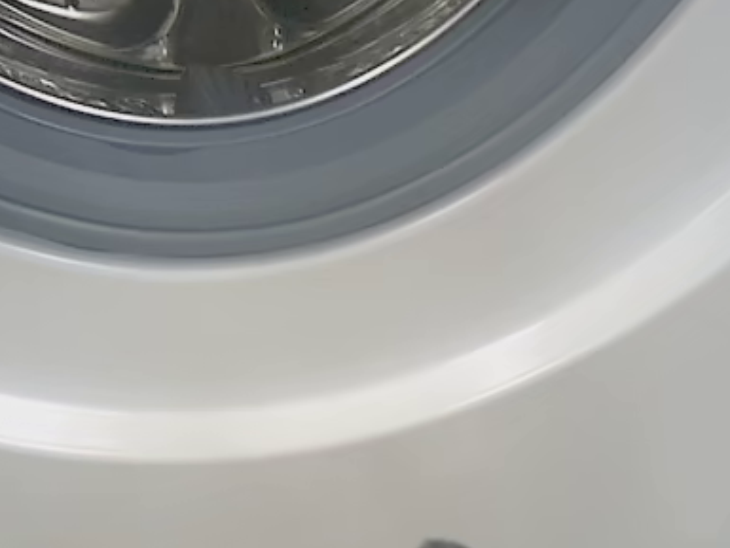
Work out whether point (95, 164) or point (63, 543) is the more distant one. point (63, 543)
Which one's further back, point (310, 511) or point (382, 131)? point (310, 511)
Give me the depth of point (270, 222). 32.4 centimetres
Give the depth of point (124, 311) relative to the camera. 33.3 centimetres
What's the distance between point (382, 131) and point (310, 511)? 15.7 centimetres
Distance of point (700, 287) from the lens? 34.7 centimetres
Please give distance of point (124, 311) from point (63, 543). 10.9 centimetres
